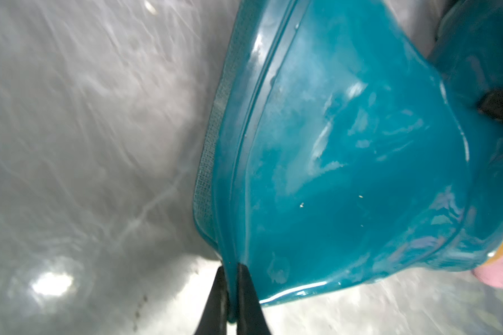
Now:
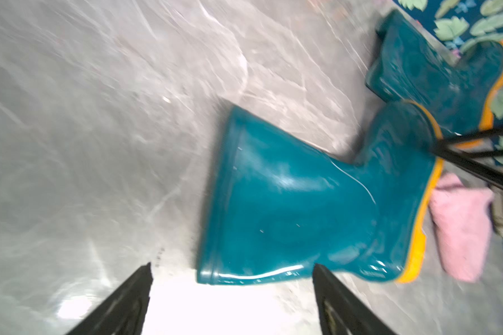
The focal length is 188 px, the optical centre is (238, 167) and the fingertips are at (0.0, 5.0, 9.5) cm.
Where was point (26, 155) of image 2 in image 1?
out of view
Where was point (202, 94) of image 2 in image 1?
[219, 7]
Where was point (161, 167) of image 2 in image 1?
[140, 147]
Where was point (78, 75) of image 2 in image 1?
out of view
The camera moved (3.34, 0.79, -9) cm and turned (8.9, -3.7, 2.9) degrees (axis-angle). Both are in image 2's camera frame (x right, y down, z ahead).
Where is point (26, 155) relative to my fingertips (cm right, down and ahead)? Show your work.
Match in image 1: out of view, so can't triangulate
Depth by eye: about 15.3 cm
Right of the camera = (x - centre x) * depth / focal length = (26 - 238) * 15.3 / 188 = -17.3 cm
Down from the camera = (y - centre y) * depth / focal length = (155 - 167) * 15.3 / 188 = -1.0 cm
From the fingertips = (right, down, depth) - fingertips = (-17.3, -1.0, 15.3) - (0.0, 5.0, 9.5) = (-17.3, -6.0, 5.8) cm
Between the fingers? no
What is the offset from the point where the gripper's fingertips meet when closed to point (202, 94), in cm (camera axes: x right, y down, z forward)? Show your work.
Match in image 1: (219, 7)
Lens distortion: small
Without the rotation = (219, 7) rotated by (-8.9, 3.7, -2.9) degrees = (226, 53)
Parallax in y = 53 - 94 = -41 px
Pixels from centre = 53 - 167 = -114 px
Depth = (focal length * move down - pixels from centre * move ahead) / parallax = (188 * 0.79 - (-114) * (-9)) / (-41) = (148.52 - 1026) / (-41) = -877.48 / (-41) = 21.4 cm
Right of the camera: about -4.0 cm
Down from the camera: about -7.8 cm
From the fingertips = (right, down, depth) - fingertips = (-4.0, -7.8, 21.4) - (0.0, 5.0, 9.5) = (-4.0, -12.8, 11.9) cm
Between the fingers? no
